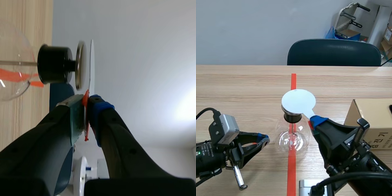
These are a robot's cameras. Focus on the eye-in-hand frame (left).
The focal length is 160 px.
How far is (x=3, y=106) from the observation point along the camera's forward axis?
28.2 centimetres

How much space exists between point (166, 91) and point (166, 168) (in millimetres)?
1549

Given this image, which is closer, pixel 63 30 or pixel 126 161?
pixel 126 161

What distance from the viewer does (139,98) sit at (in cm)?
161.5

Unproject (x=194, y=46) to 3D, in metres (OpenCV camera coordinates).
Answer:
(0.699, -0.371, 1.122)

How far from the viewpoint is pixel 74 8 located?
0.94m

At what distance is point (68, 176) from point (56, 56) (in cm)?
60.0

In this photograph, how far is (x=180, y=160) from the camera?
8.216ft

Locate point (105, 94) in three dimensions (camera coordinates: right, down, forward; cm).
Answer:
(7.6, -3.5, 160.1)

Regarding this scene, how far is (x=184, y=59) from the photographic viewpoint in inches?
47.94

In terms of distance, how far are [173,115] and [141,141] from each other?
2.669 feet

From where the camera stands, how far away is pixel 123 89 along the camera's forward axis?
1522 mm

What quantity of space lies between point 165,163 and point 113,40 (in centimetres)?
221.0

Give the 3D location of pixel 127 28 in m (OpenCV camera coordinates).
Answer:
(0.197, -0.457, 1.037)

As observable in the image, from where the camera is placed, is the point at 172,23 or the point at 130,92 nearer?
the point at 172,23

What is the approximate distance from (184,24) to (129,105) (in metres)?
0.94

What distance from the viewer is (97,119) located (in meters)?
0.10

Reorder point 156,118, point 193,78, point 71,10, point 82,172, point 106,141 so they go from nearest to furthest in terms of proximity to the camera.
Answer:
point 106,141 < point 71,10 < point 193,78 < point 156,118 < point 82,172

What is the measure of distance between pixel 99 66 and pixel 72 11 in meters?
0.47

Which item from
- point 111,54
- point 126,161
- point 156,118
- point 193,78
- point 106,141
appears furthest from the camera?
point 156,118

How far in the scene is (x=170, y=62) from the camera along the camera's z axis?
124.5 centimetres

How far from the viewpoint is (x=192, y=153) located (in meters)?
2.56

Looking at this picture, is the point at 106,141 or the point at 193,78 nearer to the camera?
the point at 106,141
